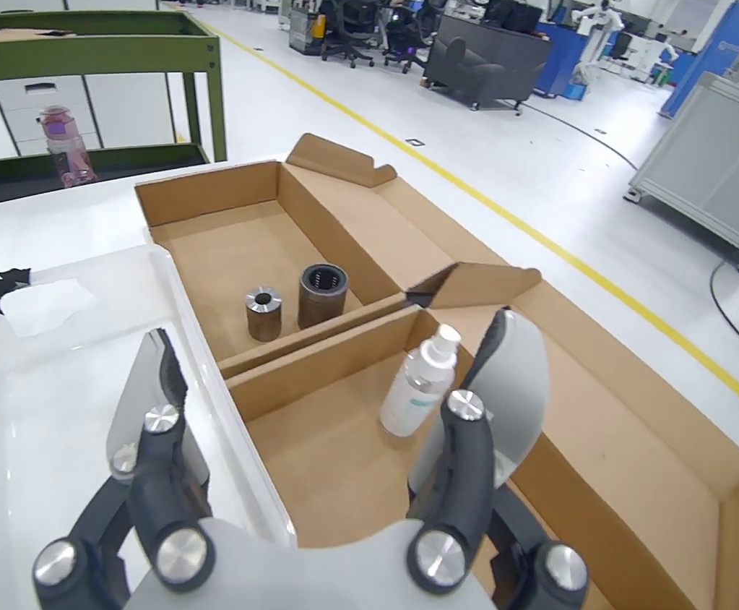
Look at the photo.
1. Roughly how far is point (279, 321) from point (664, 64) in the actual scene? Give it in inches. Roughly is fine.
about 308in
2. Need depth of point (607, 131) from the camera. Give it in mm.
about 3928mm
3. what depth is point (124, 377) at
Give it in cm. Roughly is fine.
about 32cm
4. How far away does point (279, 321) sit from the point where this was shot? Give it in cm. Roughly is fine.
about 37cm
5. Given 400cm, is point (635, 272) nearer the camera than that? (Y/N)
Y
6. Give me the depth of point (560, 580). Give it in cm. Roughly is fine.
about 7cm
